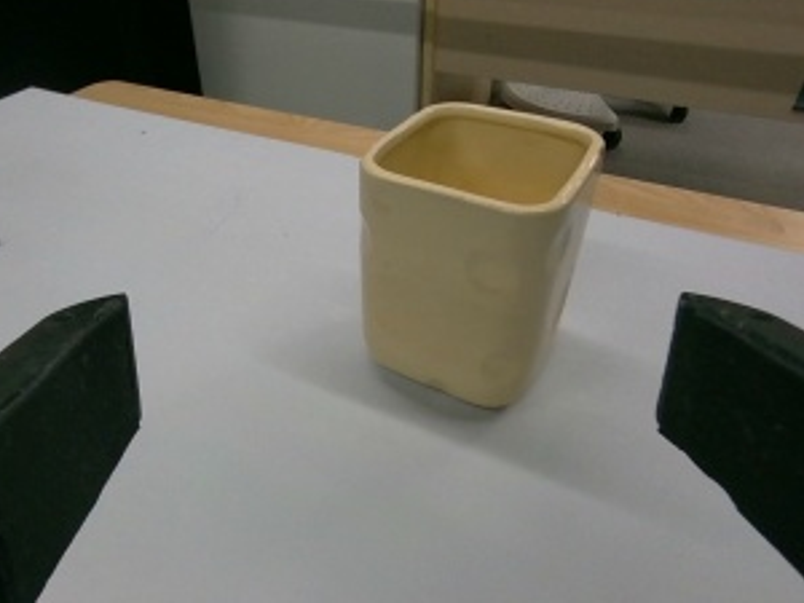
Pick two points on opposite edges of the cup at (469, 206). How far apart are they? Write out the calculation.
Real size ≈ 12.8 cm
Edges: (421, 381), (497, 108)
Size in pixels = √((497 − 421)² + (381 − 108)²) = 283 px
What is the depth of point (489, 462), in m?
0.242
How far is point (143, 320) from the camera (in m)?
0.323
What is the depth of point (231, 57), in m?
1.702
